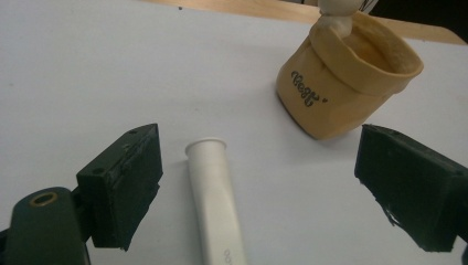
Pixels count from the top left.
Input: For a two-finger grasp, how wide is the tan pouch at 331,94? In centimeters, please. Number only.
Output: 10
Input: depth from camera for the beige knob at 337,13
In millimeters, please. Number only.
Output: 153
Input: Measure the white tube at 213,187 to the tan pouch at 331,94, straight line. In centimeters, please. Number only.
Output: 10
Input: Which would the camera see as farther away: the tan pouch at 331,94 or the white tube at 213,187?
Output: tan pouch
